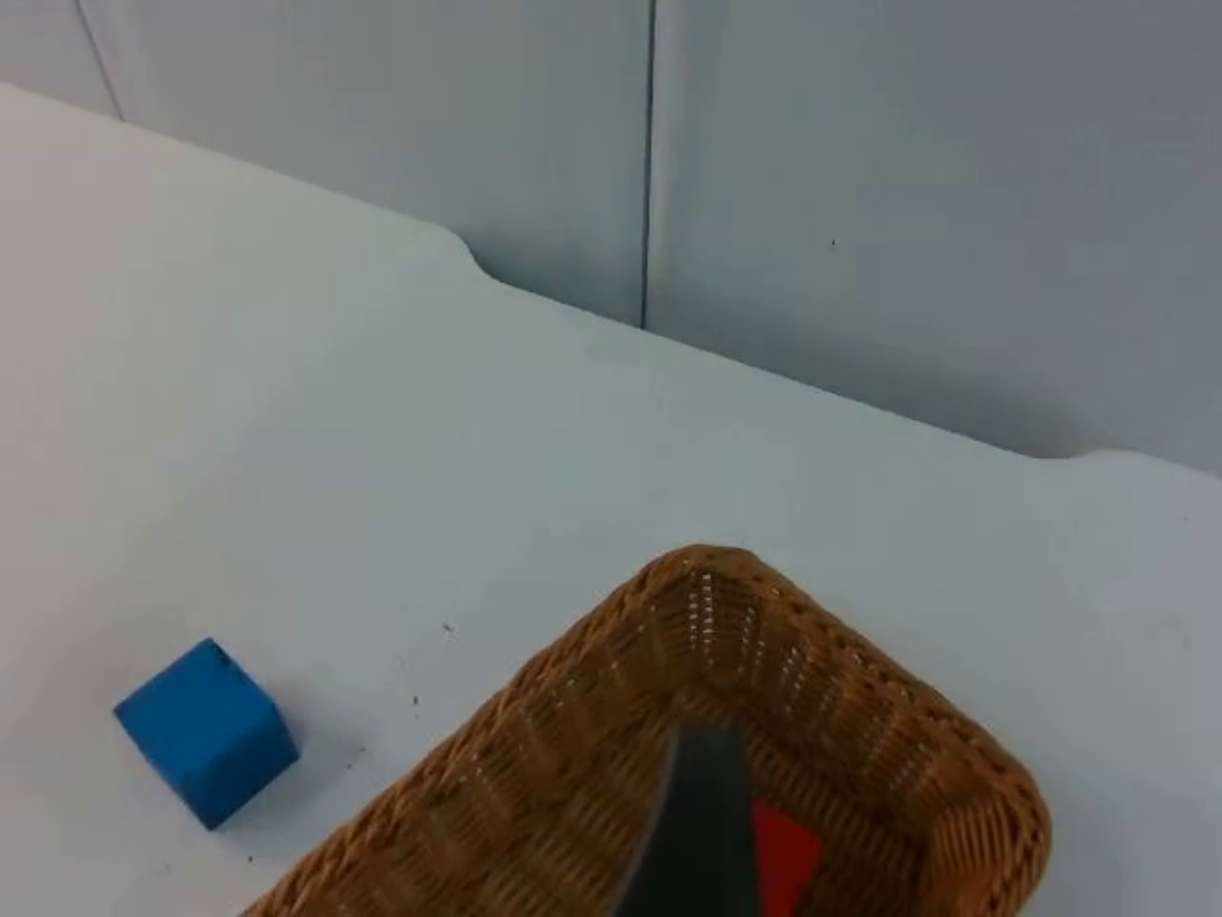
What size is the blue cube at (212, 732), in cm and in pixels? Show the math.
Actual size ≈ 6.6 cm
Opposite edges: (161, 672), (260, 789)
Size in the image = sqrt((260 - 161)^2 + (789 - 672)^2) = 153 px
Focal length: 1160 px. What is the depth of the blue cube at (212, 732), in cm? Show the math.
Distance from the camera = focal length * actual size / size in the image = 1160 * 6.6 / 153 = 50.0 cm
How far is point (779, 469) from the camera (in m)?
0.631
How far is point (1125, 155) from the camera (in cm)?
51.8
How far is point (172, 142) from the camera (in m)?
0.810
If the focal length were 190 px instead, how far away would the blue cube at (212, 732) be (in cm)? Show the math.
Distance from the camera = focal length * actual size / size in the image = 190 * 6.6 / 153 = 8.2 cm
